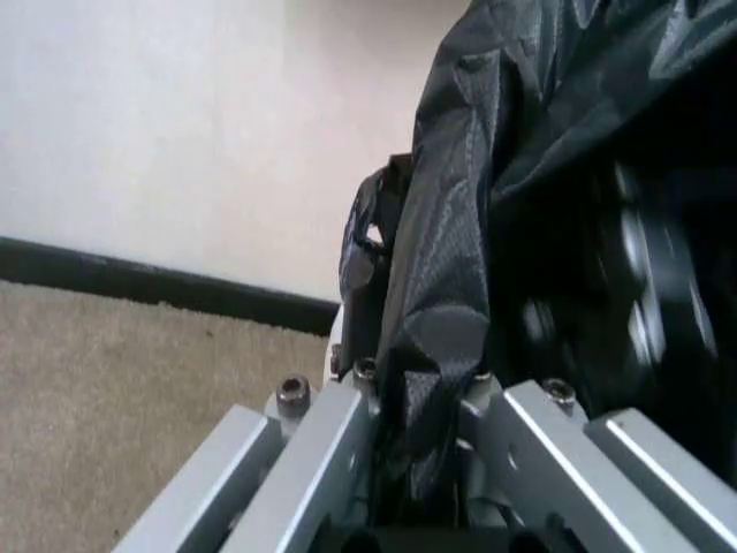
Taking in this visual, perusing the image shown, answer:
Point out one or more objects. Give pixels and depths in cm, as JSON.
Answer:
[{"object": "garbage bag", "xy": [461, 264], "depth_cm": 9.2}]

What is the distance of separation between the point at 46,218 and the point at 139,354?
6.94 inches

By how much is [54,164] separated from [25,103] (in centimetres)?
5.5

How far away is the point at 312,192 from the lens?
48.2cm

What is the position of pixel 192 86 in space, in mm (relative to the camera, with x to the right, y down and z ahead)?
(-195, -162, 413)

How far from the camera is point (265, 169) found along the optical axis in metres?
0.46

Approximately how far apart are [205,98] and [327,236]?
19.4 cm

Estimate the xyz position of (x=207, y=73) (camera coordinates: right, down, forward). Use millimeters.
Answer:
(-175, -171, 406)

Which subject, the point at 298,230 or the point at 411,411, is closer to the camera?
the point at 411,411

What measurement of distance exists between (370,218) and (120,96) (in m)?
0.41

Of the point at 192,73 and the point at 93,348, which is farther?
the point at 93,348

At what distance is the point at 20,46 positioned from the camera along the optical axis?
1.262 feet

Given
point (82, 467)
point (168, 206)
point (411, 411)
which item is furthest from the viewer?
point (168, 206)

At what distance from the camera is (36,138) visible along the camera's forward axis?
1.412 feet

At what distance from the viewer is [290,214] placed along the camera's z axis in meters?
0.50

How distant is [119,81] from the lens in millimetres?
405

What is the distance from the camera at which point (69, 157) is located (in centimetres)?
44.2

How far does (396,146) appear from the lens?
456 millimetres
